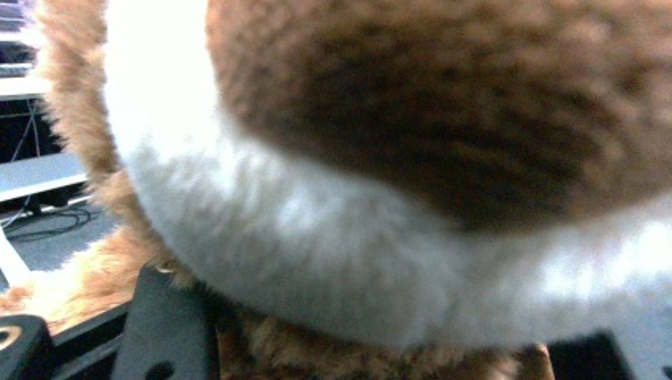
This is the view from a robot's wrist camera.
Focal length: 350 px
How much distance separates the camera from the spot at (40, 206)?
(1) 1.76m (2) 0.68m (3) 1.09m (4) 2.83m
(1) 1.76m

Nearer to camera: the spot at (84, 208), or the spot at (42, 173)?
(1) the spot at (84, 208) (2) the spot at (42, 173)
(2) the spot at (42, 173)

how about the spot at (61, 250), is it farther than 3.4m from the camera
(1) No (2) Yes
(1) No

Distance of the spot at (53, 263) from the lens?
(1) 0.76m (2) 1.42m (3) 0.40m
(2) 1.42m

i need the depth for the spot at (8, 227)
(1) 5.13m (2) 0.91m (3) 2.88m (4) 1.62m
(4) 1.62m

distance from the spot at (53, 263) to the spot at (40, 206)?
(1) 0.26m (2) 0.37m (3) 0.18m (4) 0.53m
(4) 0.53m

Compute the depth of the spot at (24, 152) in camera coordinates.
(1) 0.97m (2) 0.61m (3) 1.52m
(3) 1.52m

